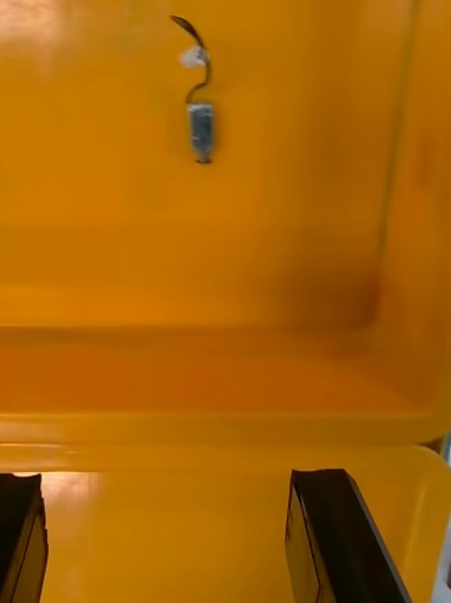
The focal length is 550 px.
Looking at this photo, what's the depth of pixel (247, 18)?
227 millimetres.

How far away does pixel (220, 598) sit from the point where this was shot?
365 millimetres.

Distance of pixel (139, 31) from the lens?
224 millimetres.

